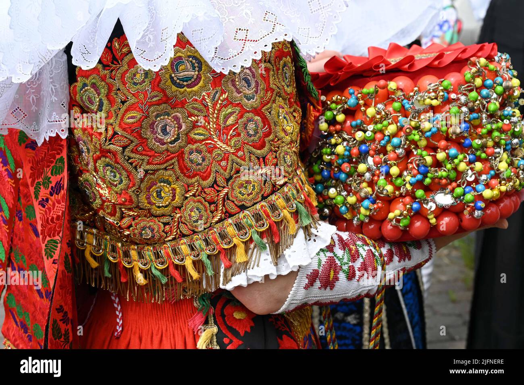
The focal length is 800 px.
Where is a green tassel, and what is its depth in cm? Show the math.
Location: (256, 237)
Opposite edges: (245, 220), (265, 250)
Size in pixels = √((265 − 245)² + (250 − 220)²) = 36 px
Real size ≈ 4.8 cm
Distance = focal length × real size / size in pixels = 800 × 4.8 / 36 = 106.7 cm
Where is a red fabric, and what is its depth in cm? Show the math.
Location: (401, 65)
Opposite edges: (311, 74), (495, 47)
Size in pixels = √((495 − 311)² + (74 − 47)²) = 186 px
Real size ≈ 27.1 cm
Distance = focal length × real size / size in pixels = 800 × 27.1 / 186 = 116.6 cm
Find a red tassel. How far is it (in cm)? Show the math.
Location: (272, 227)
Opposite edges: (264, 207), (278, 241)
Size in pixels = √((278 − 264)² + (241 − 207)²) = 37 px
Real size ≈ 5.0 cm
Distance = focal length × real size / size in pixels = 800 × 5.0 / 37 = 108.1 cm
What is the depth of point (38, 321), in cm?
113.2
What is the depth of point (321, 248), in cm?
110.7
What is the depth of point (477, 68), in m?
1.122
